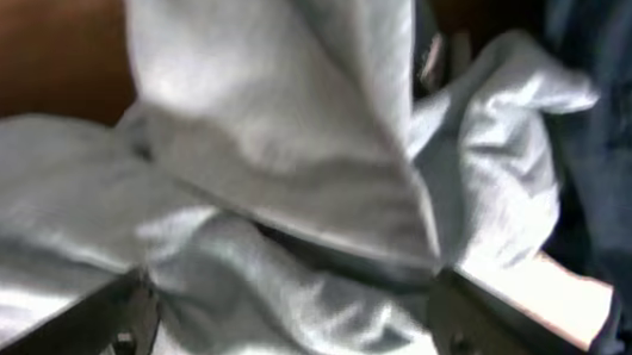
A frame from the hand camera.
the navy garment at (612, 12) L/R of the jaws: right
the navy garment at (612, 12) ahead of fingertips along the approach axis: 17 mm
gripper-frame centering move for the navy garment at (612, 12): right by 67 mm, up by 71 mm
